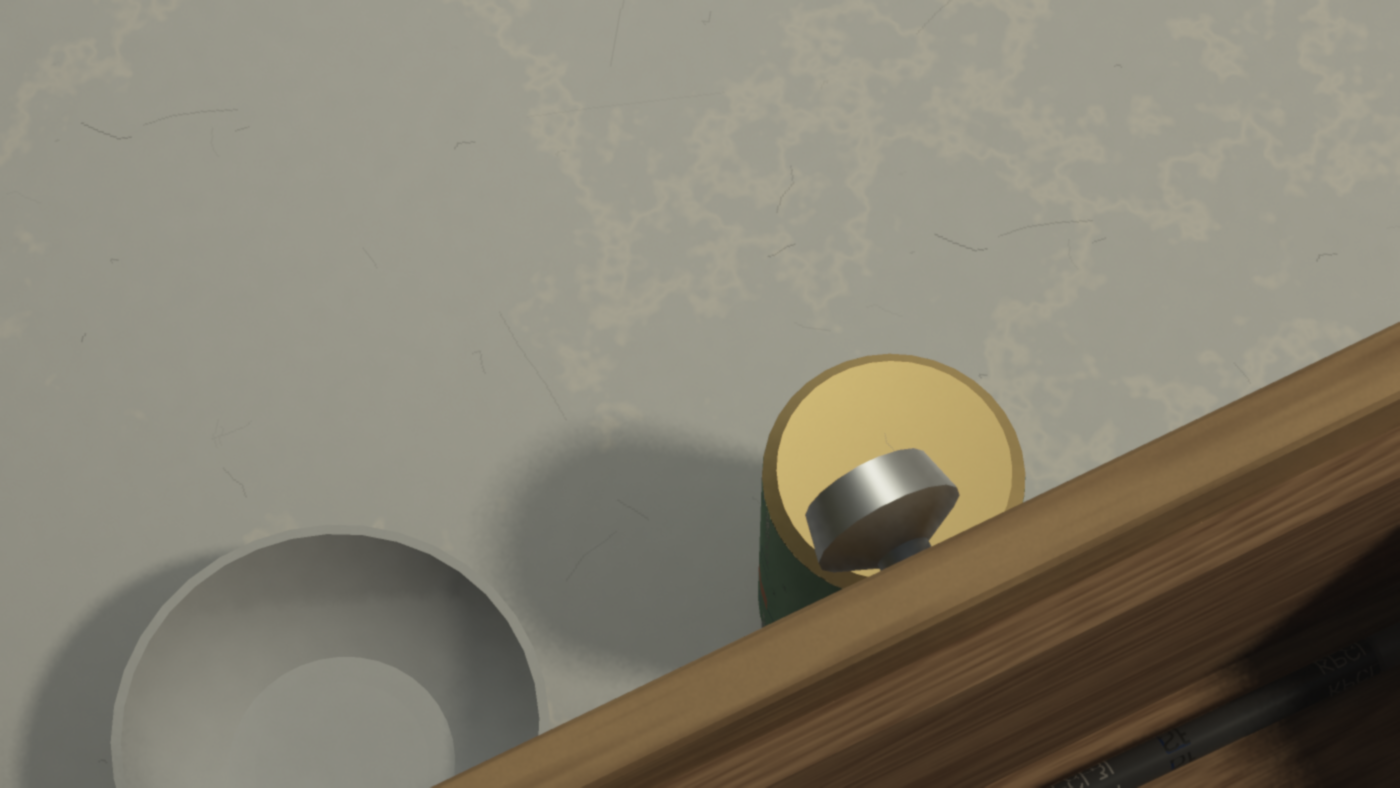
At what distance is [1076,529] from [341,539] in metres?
0.521

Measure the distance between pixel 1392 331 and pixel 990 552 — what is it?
0.078m

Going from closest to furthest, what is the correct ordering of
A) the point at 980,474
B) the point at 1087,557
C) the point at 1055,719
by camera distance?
the point at 1087,557 → the point at 1055,719 → the point at 980,474

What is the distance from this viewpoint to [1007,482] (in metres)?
1.002

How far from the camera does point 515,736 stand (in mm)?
1065

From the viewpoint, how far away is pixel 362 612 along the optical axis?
3.576 ft

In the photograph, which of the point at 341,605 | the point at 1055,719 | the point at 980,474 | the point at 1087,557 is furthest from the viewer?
the point at 341,605

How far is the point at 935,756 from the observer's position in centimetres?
61.7

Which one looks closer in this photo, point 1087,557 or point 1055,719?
point 1087,557

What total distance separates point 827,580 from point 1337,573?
36.4cm

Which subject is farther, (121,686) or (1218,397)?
(1218,397)

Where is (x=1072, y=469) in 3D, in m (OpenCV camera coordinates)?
(0.117, 0.024, 1.122)

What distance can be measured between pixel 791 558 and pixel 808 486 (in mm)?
21

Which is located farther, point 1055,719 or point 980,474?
point 980,474

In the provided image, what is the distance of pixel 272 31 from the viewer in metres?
1.183

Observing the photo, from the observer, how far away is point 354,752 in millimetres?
1083

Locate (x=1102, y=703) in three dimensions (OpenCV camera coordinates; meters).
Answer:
(0.072, 0.055, 0.641)

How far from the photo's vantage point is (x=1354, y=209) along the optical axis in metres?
1.156

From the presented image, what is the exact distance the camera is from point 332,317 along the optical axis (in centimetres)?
114.3

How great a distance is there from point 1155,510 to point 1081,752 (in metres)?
0.087

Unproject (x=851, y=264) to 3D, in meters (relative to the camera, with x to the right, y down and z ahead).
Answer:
(0.049, -0.042, 1.150)

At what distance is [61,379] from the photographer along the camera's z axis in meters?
1.135

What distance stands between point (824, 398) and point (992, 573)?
0.435 meters
